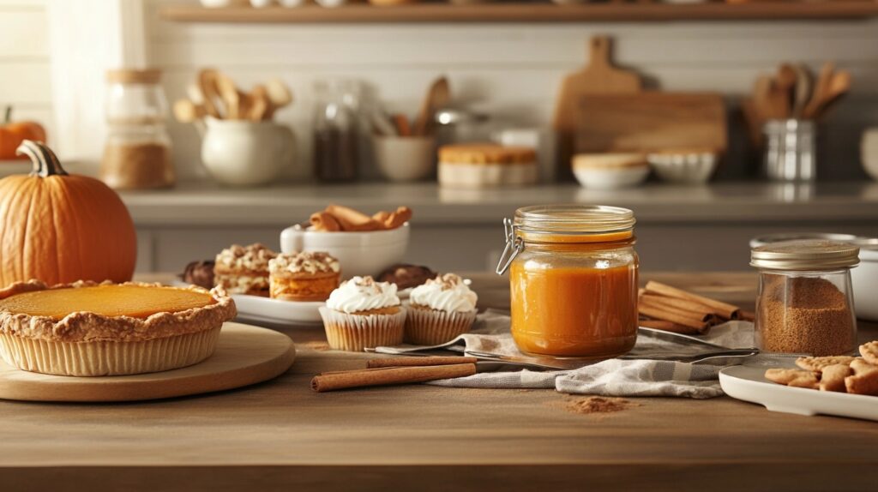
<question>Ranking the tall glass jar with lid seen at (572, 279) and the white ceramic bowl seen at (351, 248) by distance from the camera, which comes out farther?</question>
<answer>white ceramic bowl</answer>
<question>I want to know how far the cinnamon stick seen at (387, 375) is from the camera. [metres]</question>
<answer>1.25</answer>
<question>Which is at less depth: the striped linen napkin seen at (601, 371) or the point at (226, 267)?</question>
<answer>striped linen napkin seen at (601, 371)</answer>
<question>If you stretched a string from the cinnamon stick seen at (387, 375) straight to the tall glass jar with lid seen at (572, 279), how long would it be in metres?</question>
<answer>0.16</answer>
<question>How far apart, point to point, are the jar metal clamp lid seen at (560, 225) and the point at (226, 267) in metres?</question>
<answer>0.40</answer>
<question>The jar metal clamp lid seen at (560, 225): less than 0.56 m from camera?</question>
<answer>No.</answer>
